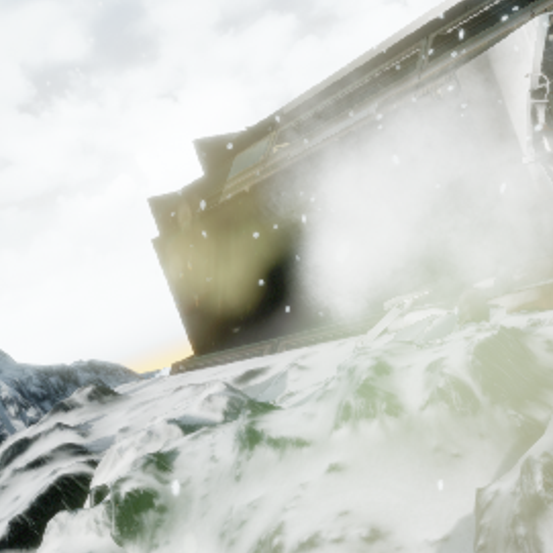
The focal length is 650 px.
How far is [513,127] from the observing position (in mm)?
7709

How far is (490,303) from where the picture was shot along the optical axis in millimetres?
7454

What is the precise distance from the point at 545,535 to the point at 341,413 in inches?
85.6

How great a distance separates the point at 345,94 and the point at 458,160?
3365 mm

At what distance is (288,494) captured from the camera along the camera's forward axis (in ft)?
17.2

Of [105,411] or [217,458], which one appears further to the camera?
[105,411]

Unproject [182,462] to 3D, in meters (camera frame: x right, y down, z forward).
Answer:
(-0.94, 1.86, 6.51)

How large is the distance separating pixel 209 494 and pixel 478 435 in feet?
8.32

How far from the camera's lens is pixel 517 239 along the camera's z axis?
8.25m

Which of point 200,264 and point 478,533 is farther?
point 200,264

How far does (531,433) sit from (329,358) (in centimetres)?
464

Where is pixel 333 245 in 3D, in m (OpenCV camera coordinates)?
(0.93, -0.49, 10.67)

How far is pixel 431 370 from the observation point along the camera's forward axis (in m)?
5.31

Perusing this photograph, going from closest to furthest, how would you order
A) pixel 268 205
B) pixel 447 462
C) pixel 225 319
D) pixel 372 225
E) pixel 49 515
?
pixel 447 462 → pixel 49 515 → pixel 372 225 → pixel 268 205 → pixel 225 319

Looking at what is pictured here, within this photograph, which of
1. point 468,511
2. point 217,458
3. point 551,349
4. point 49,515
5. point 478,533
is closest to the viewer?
point 478,533

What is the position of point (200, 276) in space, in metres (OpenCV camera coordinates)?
(-1.56, 0.01, 13.48)

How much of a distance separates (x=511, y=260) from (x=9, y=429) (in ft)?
34.3

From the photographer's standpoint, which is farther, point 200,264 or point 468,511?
point 200,264

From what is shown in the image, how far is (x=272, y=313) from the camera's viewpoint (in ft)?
40.1

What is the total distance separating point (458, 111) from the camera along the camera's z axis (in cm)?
874

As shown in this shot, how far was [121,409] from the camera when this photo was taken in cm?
1162

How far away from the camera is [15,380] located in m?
14.5

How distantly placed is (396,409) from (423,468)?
61cm
